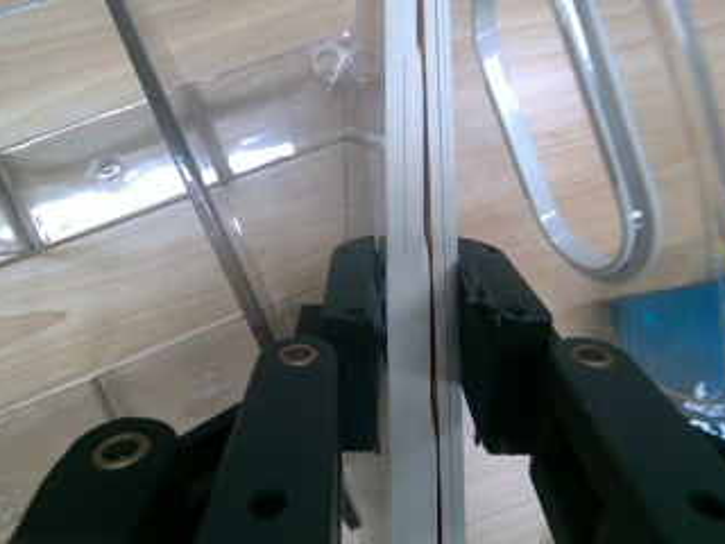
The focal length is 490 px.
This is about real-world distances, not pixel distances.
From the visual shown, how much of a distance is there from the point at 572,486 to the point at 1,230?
221 millimetres

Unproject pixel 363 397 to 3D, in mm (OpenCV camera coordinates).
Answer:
(0, 21, 82)

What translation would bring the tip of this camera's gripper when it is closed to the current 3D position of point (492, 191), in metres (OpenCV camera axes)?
(0.051, -0.040, 0.120)

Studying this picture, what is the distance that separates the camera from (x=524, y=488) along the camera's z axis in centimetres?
24.4

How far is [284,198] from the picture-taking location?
21.5 cm

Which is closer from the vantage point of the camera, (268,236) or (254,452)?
(254,452)

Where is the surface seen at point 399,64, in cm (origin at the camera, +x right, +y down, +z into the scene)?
(0.8, -4.2, 9.8)

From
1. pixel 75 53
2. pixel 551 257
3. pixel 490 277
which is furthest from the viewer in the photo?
pixel 551 257

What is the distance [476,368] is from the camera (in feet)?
0.280

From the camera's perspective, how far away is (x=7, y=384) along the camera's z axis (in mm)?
200

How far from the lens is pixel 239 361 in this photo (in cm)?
21.5

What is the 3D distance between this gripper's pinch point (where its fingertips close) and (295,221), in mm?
115

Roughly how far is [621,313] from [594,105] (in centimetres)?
16.9

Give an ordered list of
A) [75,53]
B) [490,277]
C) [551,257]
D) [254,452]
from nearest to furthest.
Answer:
1. [254,452]
2. [490,277]
3. [75,53]
4. [551,257]

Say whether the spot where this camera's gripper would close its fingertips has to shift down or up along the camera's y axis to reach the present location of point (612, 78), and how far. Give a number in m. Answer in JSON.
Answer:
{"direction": "up", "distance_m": 0.039}

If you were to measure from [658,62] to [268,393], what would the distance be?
26.9 cm

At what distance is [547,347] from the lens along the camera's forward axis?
0.078m

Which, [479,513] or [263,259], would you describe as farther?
[479,513]

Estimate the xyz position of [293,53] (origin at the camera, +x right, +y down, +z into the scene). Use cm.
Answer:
(-3.0, -9.4, 21.1)

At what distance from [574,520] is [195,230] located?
0.600ft

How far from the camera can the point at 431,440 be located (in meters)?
0.089

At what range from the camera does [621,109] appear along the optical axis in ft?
0.308

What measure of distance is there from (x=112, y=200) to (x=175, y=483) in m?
0.174

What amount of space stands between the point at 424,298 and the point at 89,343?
16.9 centimetres

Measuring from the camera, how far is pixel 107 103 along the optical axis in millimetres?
201

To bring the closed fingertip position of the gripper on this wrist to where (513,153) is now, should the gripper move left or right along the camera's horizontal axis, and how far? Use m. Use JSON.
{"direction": "right", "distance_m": 0.061}

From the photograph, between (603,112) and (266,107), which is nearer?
(603,112)
